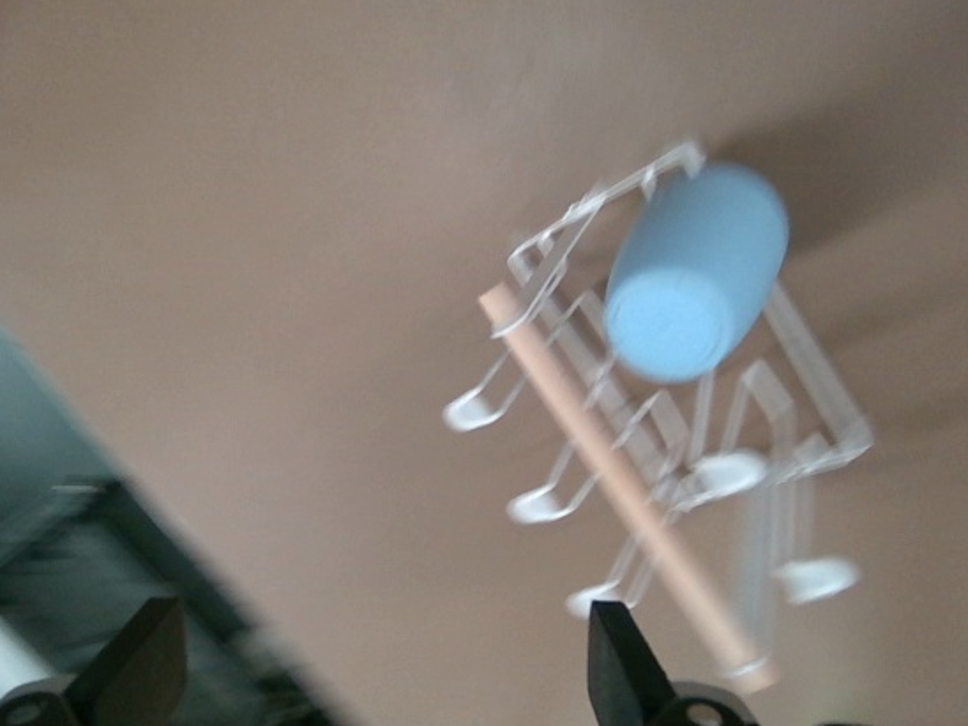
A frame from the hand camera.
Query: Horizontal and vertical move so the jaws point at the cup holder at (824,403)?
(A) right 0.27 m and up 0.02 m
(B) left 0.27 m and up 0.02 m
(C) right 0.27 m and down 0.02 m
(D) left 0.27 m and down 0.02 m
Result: A
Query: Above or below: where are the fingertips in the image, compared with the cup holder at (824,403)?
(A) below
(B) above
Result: A
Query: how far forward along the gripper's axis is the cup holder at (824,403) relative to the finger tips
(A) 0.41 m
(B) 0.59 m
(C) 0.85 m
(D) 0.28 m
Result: D
